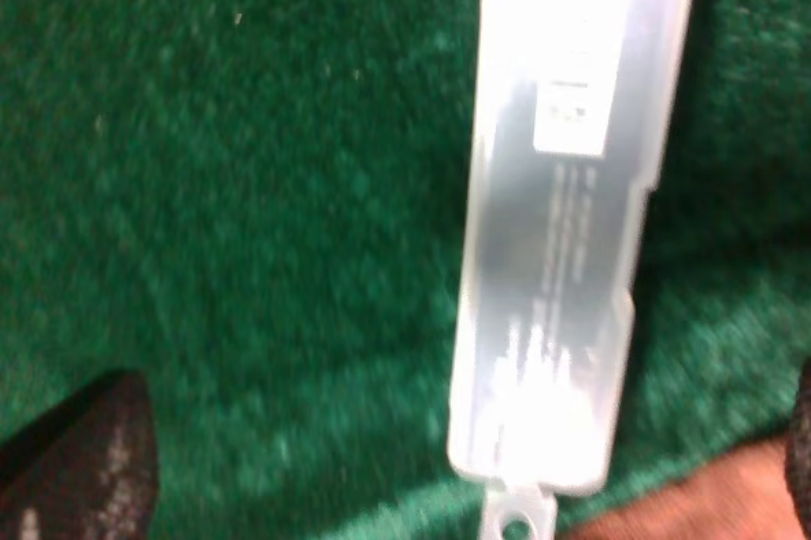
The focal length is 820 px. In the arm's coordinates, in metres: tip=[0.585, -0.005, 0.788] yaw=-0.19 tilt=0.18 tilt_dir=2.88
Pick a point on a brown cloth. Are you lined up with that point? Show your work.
Brown cloth: at (684, 507)
Spot straight below the gripper: (502, 271)
Gap right in the image ≈ 0.042 m
Gap up in the image ≈ -0.061 m
Image right, in the arm's axes = (cos(yaw), sin(yaw)) = (cos(-0.19), sin(-0.19)) = (0.982, -0.189)
Image up, in the arm's axes = (-sin(yaw), cos(yaw)) = (0.189, 0.982)
Move = gap right × image right + gap up × image up = 0.042 × (0.982, -0.189) + (-0.061) × (0.189, 0.982) = (0.030, -0.068) m
Goal = tip + move = (0.585, -0.005) + (0.030, -0.068) = (0.615, -0.073) m
Distance to move = √(0.030² + (-0.068)²) = 0.074 m
Lined up (within 0.02 m)? 0.074 ≥ 0.02, so no
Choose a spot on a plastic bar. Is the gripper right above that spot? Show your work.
Plastic bar: at (574, 184)
Spot straight below the gripper: (502, 271)
Gap right in the image ≈ 0.013 m
Gap up in the image ≈ 0.020 m
Image right, in the arm's axes = (cos(yaw), sin(yaw)) = (cos(-0.19), sin(-0.19)) = (0.982, -0.189)
Image up, in the arm's axes = (-sin(yaw), cos(yaw)) = (0.189, 0.982)
Move = gap right × image right + gap up × image up = 0.013 × (0.982, -0.189) + 0.020 × (0.189, 0.982) = (0.017, 0.017) m
Goal = tip + move = (0.585, -0.005) + (0.017, 0.017) = (0.602, 0.012) m
Distance to move = √(0.017² + 0.017²) = 0.024 m
Lined up (within 0.02 m)? 0.024 ≥ 0.02, so no
